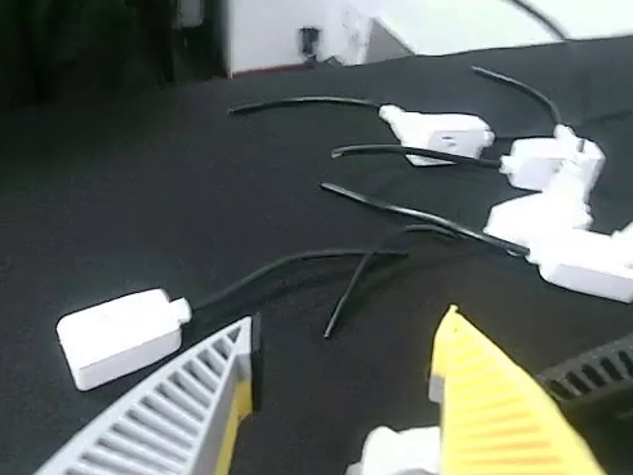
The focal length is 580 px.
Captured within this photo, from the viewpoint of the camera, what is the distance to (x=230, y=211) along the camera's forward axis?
329 millimetres

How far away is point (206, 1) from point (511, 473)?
1.55 m

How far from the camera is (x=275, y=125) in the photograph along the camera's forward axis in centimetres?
39.0

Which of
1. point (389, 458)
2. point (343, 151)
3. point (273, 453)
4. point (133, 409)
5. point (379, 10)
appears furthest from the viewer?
point (379, 10)

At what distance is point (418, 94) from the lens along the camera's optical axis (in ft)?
1.40

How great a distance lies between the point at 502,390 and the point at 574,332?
0.707 ft

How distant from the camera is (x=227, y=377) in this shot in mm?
108

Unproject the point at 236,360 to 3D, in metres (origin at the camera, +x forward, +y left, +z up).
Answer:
(0.114, 0.016, -0.024)

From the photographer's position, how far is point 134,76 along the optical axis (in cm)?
44.1

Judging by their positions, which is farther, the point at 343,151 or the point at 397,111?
the point at 397,111

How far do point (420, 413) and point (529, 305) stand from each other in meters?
0.09

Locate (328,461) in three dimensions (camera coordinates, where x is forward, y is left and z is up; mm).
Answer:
(234, -4, -88)

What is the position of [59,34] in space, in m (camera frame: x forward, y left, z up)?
(0.408, 0.182, 0.144)

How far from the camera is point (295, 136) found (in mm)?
383

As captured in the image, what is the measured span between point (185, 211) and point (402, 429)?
0.17 metres

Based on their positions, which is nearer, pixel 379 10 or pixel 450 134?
pixel 450 134

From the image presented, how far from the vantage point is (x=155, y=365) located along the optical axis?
25.9 centimetres

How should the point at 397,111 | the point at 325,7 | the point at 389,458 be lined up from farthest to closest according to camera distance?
the point at 325,7 → the point at 397,111 → the point at 389,458

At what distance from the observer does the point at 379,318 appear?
0.28 meters

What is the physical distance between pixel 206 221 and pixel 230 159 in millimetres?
55

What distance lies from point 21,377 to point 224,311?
9.2 cm

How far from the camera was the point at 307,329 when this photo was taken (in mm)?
277

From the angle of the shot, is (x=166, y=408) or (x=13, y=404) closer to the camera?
(x=166, y=408)
